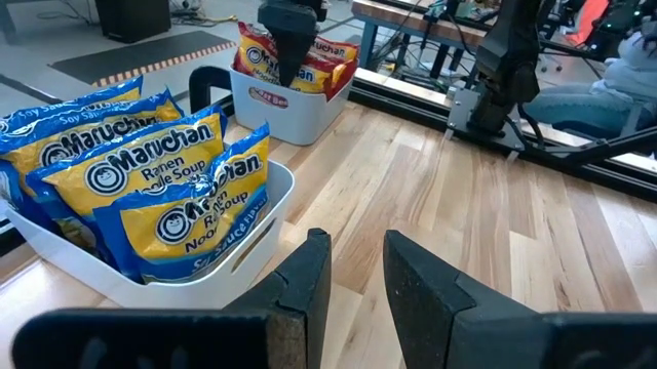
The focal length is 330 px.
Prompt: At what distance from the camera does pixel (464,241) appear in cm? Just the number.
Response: 37.1

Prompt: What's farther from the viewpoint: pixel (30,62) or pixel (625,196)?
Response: pixel (30,62)

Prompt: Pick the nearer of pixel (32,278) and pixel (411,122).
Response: pixel (32,278)

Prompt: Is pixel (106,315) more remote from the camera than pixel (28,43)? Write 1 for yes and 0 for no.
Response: 0

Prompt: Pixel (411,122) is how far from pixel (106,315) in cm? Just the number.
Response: 59.0

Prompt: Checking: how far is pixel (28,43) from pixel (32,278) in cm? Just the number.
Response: 327.4

